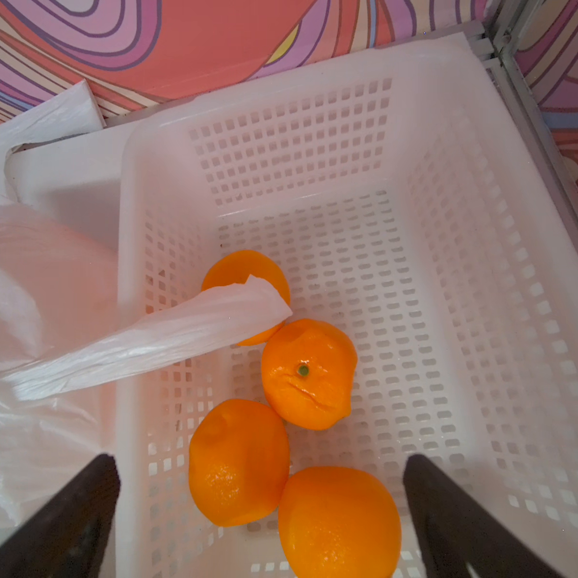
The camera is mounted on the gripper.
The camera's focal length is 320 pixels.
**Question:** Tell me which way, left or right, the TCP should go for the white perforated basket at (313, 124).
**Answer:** right

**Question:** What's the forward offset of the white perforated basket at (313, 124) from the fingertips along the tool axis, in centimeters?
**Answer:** 24.0

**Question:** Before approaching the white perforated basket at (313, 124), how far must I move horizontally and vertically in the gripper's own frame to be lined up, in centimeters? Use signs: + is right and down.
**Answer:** [4.3, -8.2]

